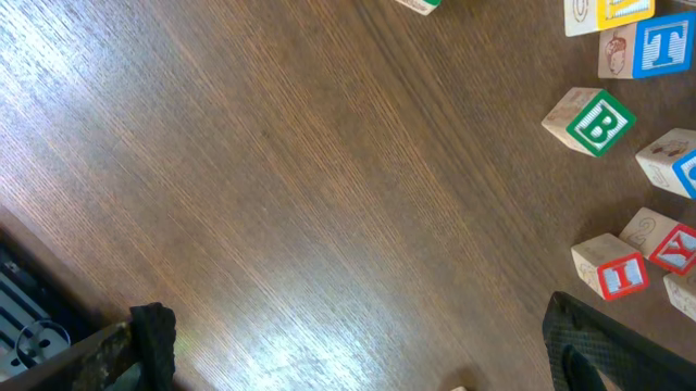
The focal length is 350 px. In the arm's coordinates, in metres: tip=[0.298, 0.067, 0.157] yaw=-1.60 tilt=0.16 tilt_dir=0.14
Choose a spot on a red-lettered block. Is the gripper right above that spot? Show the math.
Red-lettered block: pixel (672, 255)
Spot straight below the gripper: (354, 173)
Gap right in the picture ≈ 0.216 m
Gap up in the picture ≈ -0.046 m
Picture right, in the arm's axes = (cos(yaw), sin(yaw)) = (cos(-1.60), sin(-1.60)) = (-0.029, -1.000)
Picture up, in the arm's axes = (-sin(yaw), cos(yaw)) = (1.000, -0.029)
Move = gap right · picture right + gap up · picture up = 0.216 · (-0.029, -1.000) + (-0.046) · (1.000, -0.029) = (-0.052, -0.215) m
Goal = tip + move = (0.298, 0.067) + (-0.052, -0.215) = (0.246, -0.148) m
Length of the move = √((-0.052)² + (-0.215)²) = 0.221 m
Lined up (within 0.02 m)? 0.221 ≥ 0.02, so no
